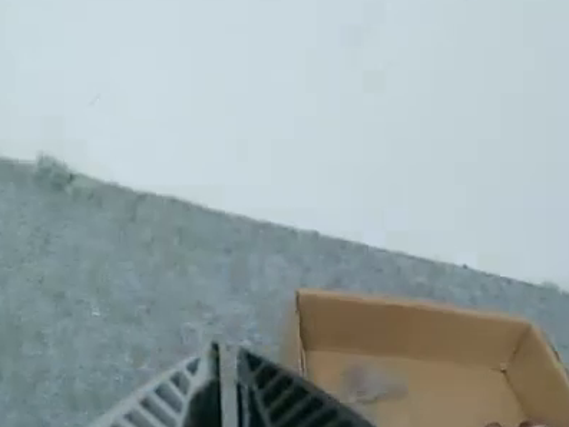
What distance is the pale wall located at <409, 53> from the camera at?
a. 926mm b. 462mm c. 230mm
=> b. 462mm
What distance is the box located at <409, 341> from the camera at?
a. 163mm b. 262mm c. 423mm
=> c. 423mm
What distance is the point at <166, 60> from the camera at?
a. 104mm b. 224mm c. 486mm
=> c. 486mm
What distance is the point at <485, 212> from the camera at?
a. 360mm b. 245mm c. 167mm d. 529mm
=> d. 529mm
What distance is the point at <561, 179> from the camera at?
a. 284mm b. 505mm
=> b. 505mm
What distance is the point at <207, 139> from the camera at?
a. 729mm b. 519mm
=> b. 519mm
